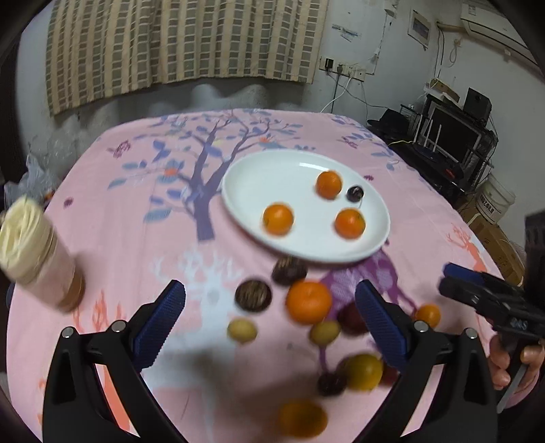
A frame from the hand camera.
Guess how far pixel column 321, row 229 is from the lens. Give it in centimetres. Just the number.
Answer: 28.5
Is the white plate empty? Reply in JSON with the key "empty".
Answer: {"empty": false}
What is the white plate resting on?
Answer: A pink tablecloth with a tree pattern
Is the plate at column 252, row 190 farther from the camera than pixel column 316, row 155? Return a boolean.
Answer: False
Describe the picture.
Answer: A gripper with dark rounded fingers is over a table with a pink tree-patterned cloth, where round orange, green and dark fruit-like items lie around and on a white plate.
